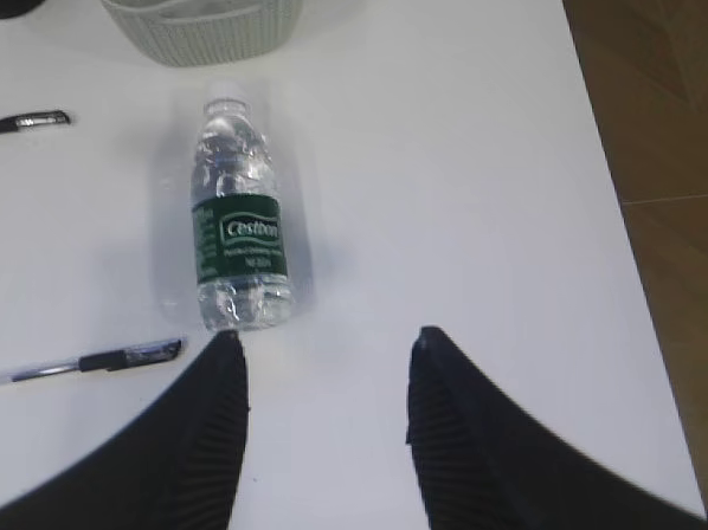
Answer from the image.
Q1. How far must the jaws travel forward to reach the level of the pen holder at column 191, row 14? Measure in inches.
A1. 12.5 inches

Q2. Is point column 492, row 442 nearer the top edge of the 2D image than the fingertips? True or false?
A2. False

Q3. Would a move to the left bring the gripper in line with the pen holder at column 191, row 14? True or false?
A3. True

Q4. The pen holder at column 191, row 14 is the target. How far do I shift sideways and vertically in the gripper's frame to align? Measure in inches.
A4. 3.3 inches to the left, then 1.5 inches up

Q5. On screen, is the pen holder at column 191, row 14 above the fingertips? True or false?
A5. True

